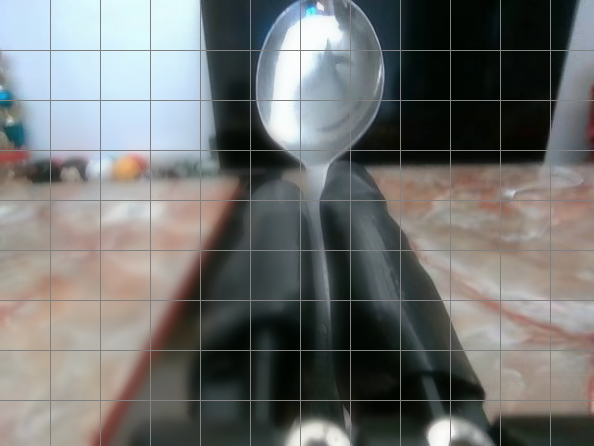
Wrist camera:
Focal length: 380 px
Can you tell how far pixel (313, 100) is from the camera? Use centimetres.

11.7 centimeters.

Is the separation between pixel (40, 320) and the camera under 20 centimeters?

No.

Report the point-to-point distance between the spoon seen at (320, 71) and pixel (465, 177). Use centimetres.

78.8 centimeters.

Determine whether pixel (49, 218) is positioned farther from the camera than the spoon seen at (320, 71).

Yes.

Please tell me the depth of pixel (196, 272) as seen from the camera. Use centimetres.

44.7 centimeters.

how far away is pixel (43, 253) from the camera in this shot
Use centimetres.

49.9 centimeters.

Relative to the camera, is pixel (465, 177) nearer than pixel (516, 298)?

No.

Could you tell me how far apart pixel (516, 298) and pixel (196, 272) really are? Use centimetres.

35.1 centimeters.

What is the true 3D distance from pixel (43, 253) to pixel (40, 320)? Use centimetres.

17.9 centimeters.

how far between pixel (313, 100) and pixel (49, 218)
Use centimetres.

66.8 centimeters.

